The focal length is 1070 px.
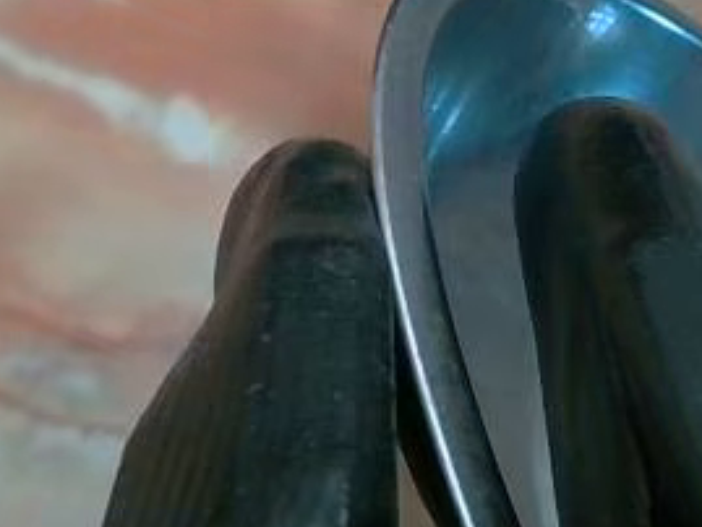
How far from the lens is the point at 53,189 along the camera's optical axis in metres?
0.193

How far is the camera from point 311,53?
9.26 inches

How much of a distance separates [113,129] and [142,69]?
18mm

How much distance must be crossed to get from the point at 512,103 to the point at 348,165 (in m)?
0.076

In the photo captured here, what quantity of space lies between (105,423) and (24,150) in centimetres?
5.7

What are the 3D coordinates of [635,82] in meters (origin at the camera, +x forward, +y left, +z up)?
(0.188, -0.052, 0.033)

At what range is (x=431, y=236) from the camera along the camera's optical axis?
94 mm

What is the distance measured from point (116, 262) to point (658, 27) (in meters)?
0.106

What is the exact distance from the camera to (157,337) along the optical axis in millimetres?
182

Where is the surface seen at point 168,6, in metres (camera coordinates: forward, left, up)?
(0.230, 0.041, 0.057)

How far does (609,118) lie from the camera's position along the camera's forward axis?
0.093 metres

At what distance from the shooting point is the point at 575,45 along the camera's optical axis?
6.83 inches

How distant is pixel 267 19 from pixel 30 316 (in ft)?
0.310

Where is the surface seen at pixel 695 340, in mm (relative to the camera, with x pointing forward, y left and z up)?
(65, -21, -5)

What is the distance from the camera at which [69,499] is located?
0.162 metres

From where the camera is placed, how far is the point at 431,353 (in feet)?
0.263

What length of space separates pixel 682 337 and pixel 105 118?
0.160 metres

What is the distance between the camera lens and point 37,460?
0.538ft
